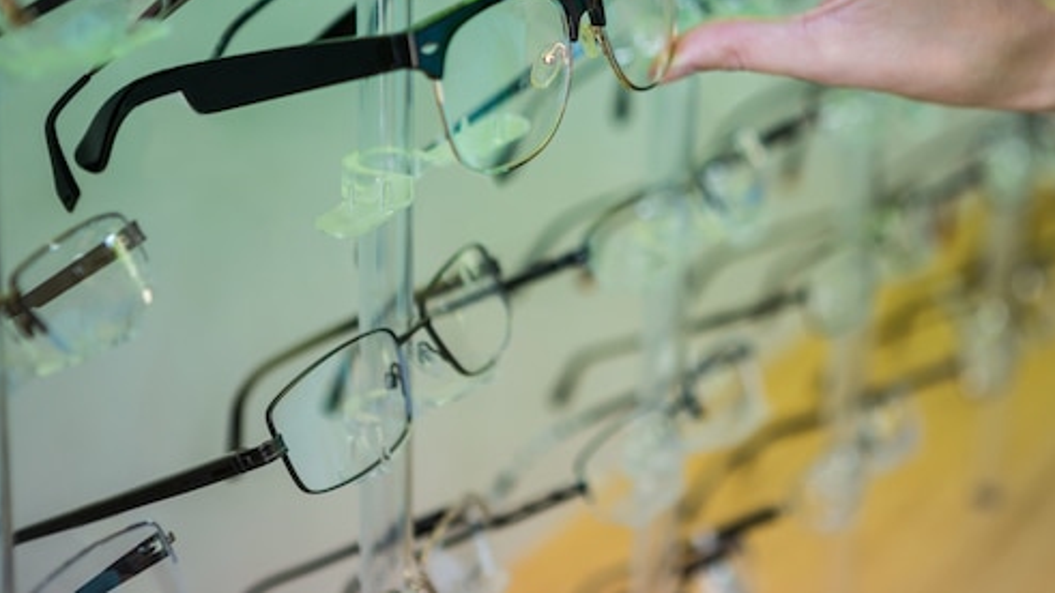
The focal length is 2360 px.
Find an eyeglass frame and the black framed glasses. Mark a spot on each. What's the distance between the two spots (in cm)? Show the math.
Eyeglass frame: pixel (359, 59), depth ≈ 62.8 cm
Black framed glasses: pixel (458, 59), depth ≈ 64.2 cm
Difference in the image plane ≈ 2.5 cm
Depth difference = 64.2 − 62.8 = 1.4 cm
Straight-line distance = √(difference in the image plane² + depth difference²) = √(2.5² + 1.4²) = 2.9 cm
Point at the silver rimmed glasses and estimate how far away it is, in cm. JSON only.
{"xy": [347, 398], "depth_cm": 66.1}
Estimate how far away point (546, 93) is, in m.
0.657
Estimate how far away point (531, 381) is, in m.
0.937
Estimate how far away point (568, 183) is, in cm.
91.0
